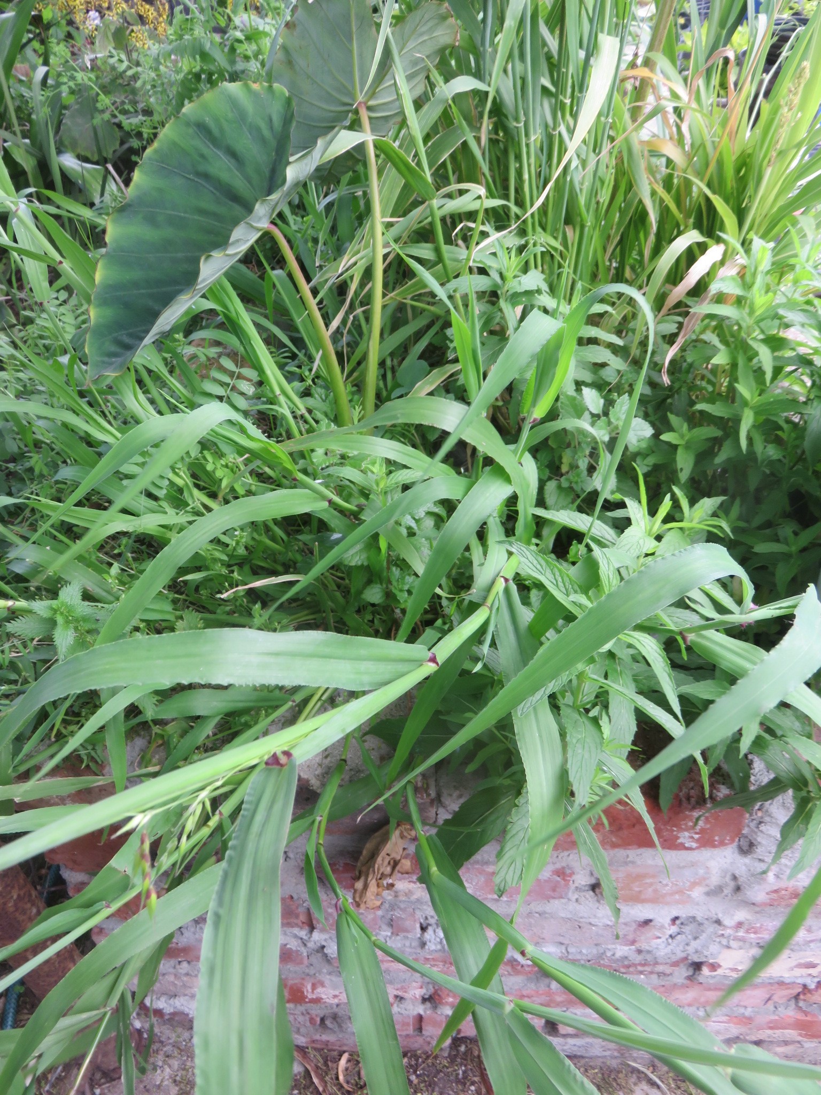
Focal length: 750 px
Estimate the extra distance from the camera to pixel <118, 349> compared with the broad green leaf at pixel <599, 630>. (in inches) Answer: The camera's distance to pixel <118, 349> is greater than its distance to the broad green leaf at pixel <599, 630> by 6.9 inches.
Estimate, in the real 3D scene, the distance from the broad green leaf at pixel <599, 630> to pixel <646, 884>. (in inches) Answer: The actual distance between the broad green leaf at pixel <599, 630> and pixel <646, 884> is close to 22.7 inches.
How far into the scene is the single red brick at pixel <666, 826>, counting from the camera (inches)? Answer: The single red brick at pixel <666, 826> sits 35.5 inches from the camera.
